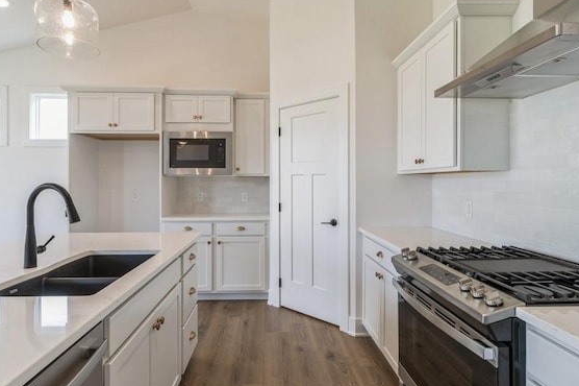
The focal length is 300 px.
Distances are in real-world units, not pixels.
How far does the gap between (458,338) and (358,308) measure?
5.55ft

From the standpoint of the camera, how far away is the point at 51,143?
3.68 m

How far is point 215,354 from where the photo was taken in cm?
234

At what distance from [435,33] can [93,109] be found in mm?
3408

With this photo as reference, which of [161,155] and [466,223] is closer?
[466,223]

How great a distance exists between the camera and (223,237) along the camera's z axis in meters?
3.37

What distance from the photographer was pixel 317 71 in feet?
9.74

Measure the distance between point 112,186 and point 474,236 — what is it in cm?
400

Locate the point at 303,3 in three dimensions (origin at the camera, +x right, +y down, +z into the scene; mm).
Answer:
(132, -1890, 3052)

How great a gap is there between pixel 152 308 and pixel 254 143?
8.29 feet

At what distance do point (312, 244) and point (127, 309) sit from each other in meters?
2.07

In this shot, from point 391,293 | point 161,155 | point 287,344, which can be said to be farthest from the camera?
point 161,155

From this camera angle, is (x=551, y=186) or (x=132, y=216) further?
(x=132, y=216)

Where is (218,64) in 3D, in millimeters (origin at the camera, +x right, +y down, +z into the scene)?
(-944, -1685, 3935)

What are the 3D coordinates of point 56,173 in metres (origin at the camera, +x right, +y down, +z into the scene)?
(-2.96, -0.24, 3.69)

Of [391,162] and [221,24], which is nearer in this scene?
[391,162]

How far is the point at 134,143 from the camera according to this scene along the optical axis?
389 centimetres

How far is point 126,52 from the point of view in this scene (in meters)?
3.85

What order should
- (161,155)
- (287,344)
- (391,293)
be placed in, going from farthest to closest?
(161,155), (287,344), (391,293)

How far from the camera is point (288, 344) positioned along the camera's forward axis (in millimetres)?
2501

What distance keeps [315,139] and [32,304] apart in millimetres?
2472

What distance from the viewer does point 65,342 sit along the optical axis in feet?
2.31

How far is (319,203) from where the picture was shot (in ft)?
9.66
